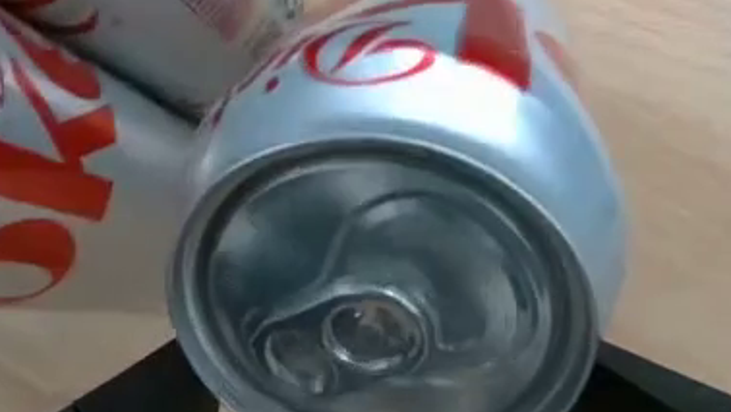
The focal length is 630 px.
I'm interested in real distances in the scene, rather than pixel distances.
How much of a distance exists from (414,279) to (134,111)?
10.0 cm

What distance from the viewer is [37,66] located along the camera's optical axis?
0.390 feet

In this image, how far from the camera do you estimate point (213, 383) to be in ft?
0.271

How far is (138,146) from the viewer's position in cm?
14.6

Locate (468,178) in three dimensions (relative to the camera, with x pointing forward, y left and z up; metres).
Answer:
(0.069, -0.011, 0.003)

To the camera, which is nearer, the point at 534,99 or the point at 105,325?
the point at 534,99

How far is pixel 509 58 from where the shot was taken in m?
0.078

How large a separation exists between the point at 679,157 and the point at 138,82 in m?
0.150

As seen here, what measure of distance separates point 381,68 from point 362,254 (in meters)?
0.022

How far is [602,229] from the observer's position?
7.4cm

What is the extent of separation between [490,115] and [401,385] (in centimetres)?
3.6

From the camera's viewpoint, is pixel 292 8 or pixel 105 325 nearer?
pixel 292 8

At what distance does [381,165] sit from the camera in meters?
0.071

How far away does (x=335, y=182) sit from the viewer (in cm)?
7.3

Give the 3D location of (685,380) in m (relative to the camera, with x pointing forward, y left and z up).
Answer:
(0.083, -0.043, -0.023)

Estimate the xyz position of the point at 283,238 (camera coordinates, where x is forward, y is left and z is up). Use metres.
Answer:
(0.078, 0.010, -0.004)

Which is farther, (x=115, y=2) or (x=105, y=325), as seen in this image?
(x=105, y=325)

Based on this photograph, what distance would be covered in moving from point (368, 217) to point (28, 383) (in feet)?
0.822

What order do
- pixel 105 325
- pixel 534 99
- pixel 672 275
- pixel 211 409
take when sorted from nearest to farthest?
pixel 534 99 → pixel 211 409 → pixel 672 275 → pixel 105 325

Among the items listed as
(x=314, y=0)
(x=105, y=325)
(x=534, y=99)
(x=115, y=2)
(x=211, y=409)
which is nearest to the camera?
(x=534, y=99)

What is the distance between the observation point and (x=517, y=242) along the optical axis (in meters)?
0.072

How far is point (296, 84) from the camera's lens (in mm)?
76
